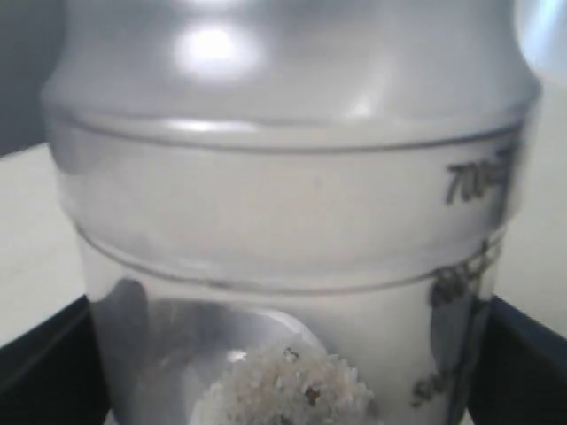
**Question:** In this picture, how far from the camera is point <35, 142> in centimetres? Just the number.
**Answer:** 79.4

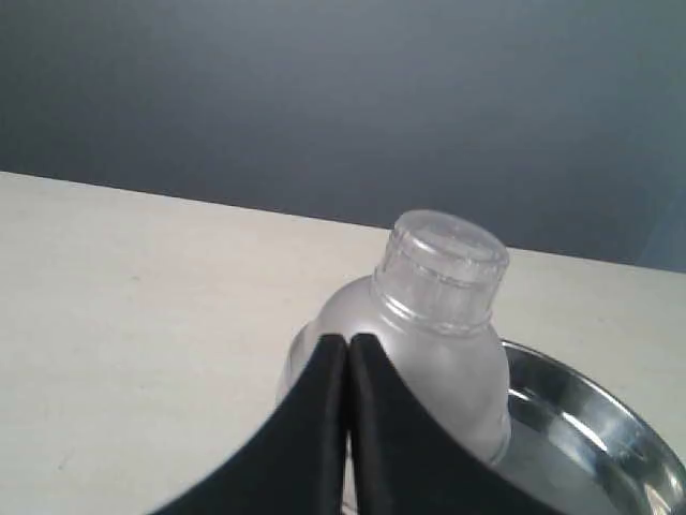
**Question:** In this picture, how far from the camera is the steel dish at <601, 430> in centimetres? Just the number.
**Answer:** 44.4

